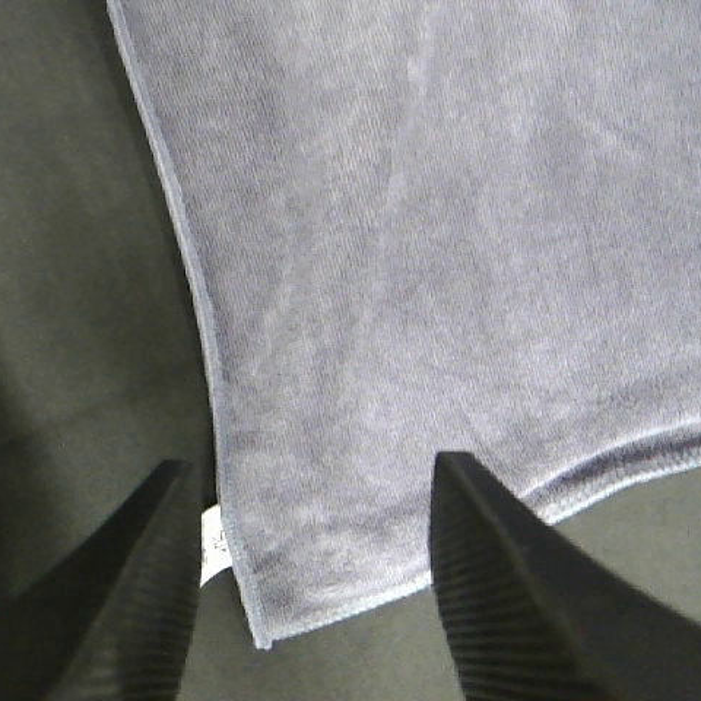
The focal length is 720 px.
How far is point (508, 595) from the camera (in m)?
0.084
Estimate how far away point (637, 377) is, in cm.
28.4
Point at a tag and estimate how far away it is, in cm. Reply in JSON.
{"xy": [213, 533], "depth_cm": 26.6}
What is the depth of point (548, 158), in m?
0.268
